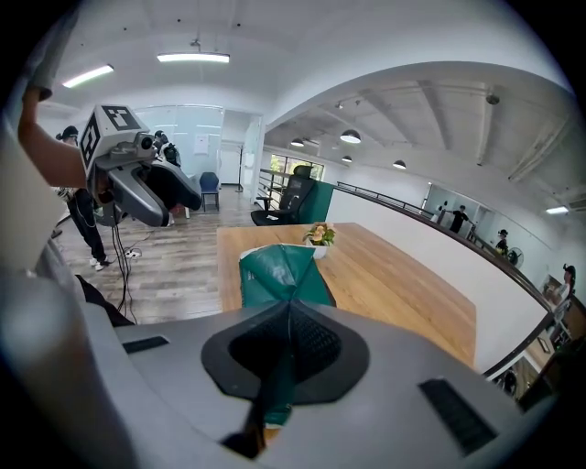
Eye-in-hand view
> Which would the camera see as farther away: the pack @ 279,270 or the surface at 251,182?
the surface at 251,182
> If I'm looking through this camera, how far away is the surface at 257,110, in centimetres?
273.6 cm
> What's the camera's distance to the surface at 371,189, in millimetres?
5590 mm
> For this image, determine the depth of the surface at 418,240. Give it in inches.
26.7 in
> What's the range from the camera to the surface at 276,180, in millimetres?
3074 mm
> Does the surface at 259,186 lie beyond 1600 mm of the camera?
yes
